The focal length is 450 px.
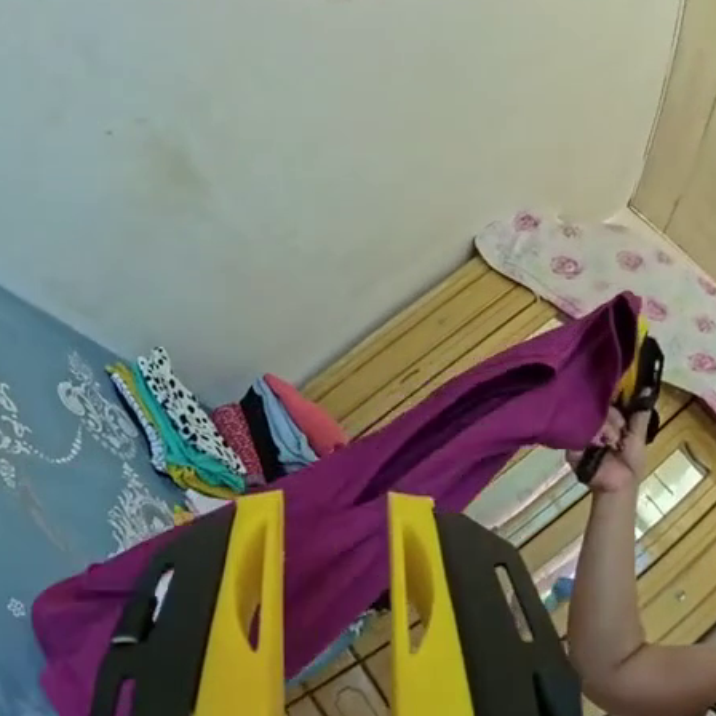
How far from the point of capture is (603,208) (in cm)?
269.9

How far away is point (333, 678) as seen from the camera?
1.43m

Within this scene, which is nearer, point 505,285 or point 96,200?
point 96,200

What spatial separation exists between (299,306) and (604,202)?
217.7cm

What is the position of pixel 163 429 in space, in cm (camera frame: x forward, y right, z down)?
(96.1, -44.2, 14.2)

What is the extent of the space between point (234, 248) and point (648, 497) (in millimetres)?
1747

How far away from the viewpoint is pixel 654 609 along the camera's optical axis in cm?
132.0

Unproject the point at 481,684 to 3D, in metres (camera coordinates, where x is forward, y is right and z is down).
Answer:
(0.060, 0.022, 0.053)

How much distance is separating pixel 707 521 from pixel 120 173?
224.1 centimetres

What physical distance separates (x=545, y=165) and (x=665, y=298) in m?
0.80

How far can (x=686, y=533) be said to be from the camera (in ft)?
4.67

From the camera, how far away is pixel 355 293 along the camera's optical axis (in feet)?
6.06

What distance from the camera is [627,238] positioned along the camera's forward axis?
6.513 feet

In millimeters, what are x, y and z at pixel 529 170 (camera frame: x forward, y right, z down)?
(1971, 766, -900)

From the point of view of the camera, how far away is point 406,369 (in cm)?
190.9

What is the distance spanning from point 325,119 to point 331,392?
3.615 feet

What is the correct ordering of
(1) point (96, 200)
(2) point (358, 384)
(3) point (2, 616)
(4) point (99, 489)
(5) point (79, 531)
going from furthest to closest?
1. (2) point (358, 384)
2. (1) point (96, 200)
3. (4) point (99, 489)
4. (5) point (79, 531)
5. (3) point (2, 616)

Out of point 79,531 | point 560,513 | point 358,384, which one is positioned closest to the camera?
point 79,531

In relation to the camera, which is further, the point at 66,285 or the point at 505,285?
the point at 505,285

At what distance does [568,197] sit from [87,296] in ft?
7.68

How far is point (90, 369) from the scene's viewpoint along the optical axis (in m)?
1.01

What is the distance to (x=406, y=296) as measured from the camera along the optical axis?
209.1cm

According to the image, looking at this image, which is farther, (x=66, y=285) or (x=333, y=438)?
(x=333, y=438)
